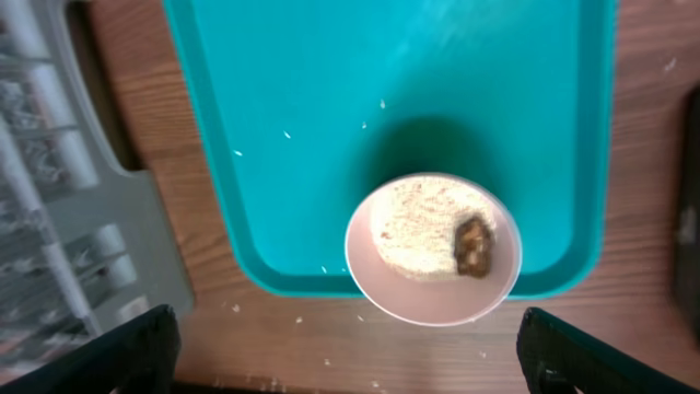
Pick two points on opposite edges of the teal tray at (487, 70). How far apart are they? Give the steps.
Actual size ≈ 31.3 cm
Edge pixels: (205, 149), (607, 149)
Size in the image = 607 - 205 = 402 px
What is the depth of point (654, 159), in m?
0.24
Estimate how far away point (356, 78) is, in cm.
27.4
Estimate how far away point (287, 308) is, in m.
0.37
